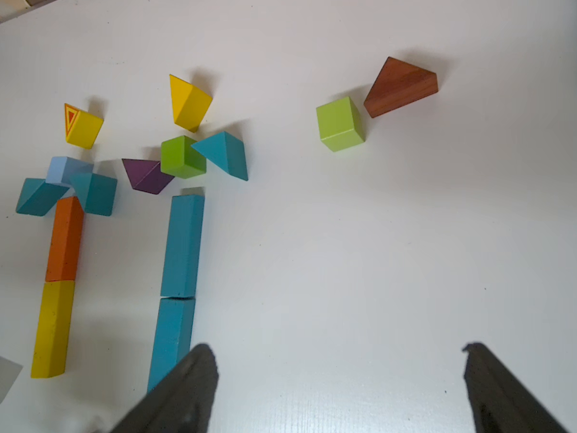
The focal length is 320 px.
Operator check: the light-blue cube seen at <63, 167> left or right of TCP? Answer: Left.
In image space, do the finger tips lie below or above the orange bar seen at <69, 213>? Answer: Below.
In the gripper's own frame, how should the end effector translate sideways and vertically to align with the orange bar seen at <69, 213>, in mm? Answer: Left 308 millimetres / down 110 millimetres.
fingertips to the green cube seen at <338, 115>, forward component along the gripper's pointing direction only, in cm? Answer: 19.8 centimetres.
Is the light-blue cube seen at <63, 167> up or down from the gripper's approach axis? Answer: Down.
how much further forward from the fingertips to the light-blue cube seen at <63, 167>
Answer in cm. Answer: 27.5 centimetres.
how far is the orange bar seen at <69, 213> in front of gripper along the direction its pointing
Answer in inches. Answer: 9.9 inches.
